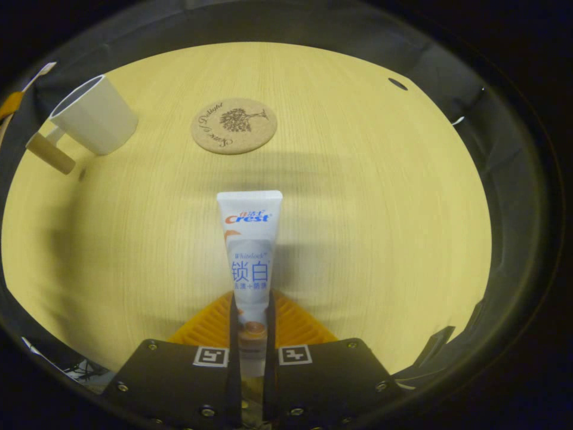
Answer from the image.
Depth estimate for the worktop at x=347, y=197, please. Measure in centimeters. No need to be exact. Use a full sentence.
The scene depth at the worktop at x=347, y=197 is 17 centimetres.

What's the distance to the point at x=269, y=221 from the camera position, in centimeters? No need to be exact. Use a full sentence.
The point at x=269, y=221 has a depth from the camera of 11 centimetres.

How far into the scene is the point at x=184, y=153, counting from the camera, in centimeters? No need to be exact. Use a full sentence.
The z-distance from the camera to the point at x=184, y=153 is 15 centimetres.

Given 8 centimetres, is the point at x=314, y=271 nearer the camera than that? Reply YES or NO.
NO

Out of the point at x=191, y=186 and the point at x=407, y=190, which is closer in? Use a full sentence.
The nearer to the camera, of the point at x=191, y=186 and the point at x=407, y=190, is the point at x=191, y=186.

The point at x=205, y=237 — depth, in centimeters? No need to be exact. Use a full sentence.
The distance between the lens and the point at x=205, y=237 is 14 centimetres.

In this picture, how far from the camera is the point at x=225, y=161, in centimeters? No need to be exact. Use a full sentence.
Along the camera's viewing axis, the point at x=225, y=161 is 15 centimetres out.

